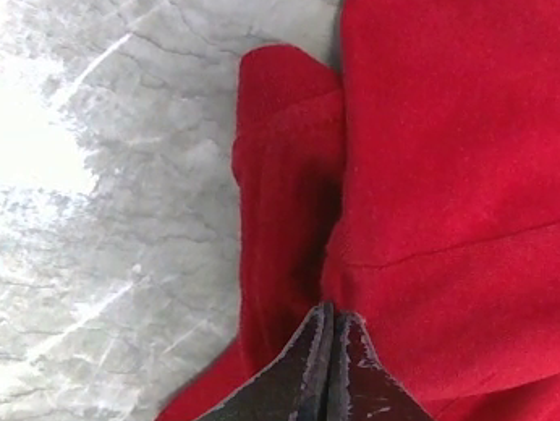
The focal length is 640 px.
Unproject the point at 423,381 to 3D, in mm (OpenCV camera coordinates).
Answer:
(46, 54, 195)

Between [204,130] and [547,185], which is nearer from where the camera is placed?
[204,130]

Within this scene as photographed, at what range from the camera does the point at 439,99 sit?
180 millimetres

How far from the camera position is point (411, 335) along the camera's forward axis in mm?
195

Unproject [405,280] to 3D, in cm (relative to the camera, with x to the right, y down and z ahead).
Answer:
(3.9, 2.2, 19.4)

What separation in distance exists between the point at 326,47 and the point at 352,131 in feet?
0.08

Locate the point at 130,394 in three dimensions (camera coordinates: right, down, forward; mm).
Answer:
(-47, 58, 204)

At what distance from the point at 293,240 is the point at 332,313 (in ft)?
0.15

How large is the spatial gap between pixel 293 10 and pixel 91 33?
0.164 feet

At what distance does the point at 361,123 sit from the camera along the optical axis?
0.575 feet

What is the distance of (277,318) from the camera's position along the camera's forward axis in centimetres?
18.6

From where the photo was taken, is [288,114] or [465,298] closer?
[288,114]

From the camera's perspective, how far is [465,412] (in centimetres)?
21.7

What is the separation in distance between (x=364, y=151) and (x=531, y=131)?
0.06m

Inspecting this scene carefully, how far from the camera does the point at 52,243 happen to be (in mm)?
182

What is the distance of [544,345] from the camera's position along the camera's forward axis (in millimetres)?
201

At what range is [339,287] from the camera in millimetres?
182

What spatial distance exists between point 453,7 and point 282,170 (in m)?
0.07

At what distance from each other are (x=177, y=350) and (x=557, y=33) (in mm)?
150

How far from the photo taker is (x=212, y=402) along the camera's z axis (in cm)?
20.2

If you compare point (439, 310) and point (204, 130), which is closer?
point (204, 130)
